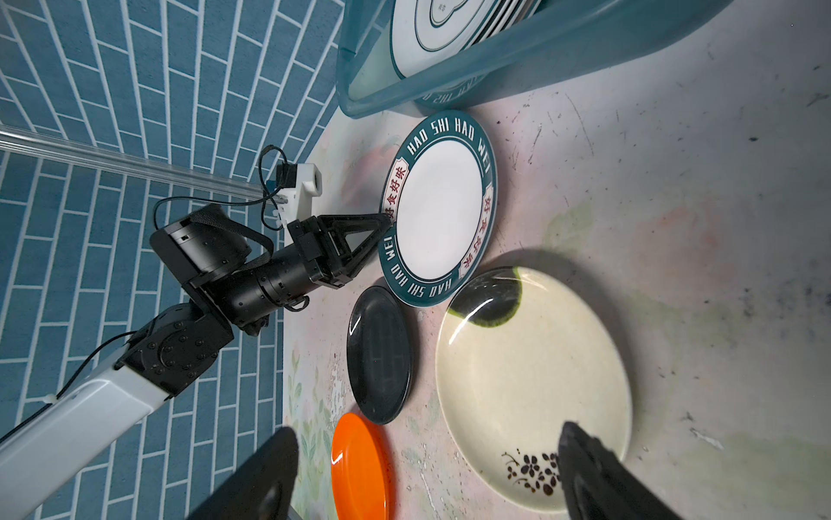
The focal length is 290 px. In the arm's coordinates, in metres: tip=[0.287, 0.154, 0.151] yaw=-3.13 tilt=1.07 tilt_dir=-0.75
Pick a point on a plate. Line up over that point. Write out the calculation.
Plate: at (529, 365)
Spot straight below the gripper: (598, 387)
Gap right in the picture ≈ -0.047 m
Gap up in the picture ≈ 0.008 m
Picture right, in the arm's axes = (cos(yaw), sin(yaw)) = (cos(-3.13), sin(-3.13)) = (-1.000, -0.012)
Picture up, in the arm's axes = (-sin(yaw), cos(yaw)) = (0.012, -1.000)
Move = gap right * picture right + gap up * picture up = -0.047 * (-1.000, -0.012) + 0.008 * (0.012, -1.000) = (0.047, -0.007) m
Target = tip + move = (0.287, 0.154) + (0.047, -0.007) = (0.334, 0.147) m
Length of the move = sqrt(0.047^2 + (-0.007)^2) = 0.048 m
Lined up already (within 0.02 m)? 0.048 >= 0.02, so no
